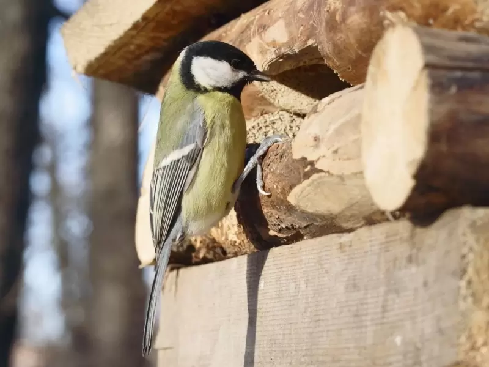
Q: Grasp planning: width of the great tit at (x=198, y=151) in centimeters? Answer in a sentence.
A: The real width of the great tit at (x=198, y=151) is roughly 4.3 centimetres.
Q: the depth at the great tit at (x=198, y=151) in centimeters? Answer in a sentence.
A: The depth of the great tit at (x=198, y=151) is 37.2 centimetres.
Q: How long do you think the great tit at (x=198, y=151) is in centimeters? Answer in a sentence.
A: The longest measurement of the great tit at (x=198, y=151) is around 13.0 centimetres.
